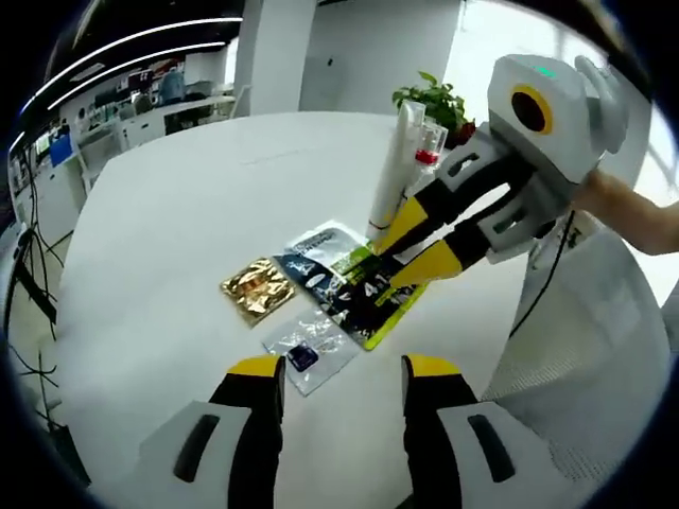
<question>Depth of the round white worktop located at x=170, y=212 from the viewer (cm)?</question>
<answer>28</answer>
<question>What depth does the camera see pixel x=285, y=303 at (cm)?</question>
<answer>22</answer>
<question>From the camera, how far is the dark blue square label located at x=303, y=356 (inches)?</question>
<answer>7</answer>
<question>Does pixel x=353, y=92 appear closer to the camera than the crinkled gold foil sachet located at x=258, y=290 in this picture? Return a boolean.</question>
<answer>false</answer>
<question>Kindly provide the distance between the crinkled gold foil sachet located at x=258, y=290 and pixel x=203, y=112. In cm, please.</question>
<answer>329</answer>
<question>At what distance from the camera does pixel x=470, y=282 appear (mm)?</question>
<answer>279</answer>
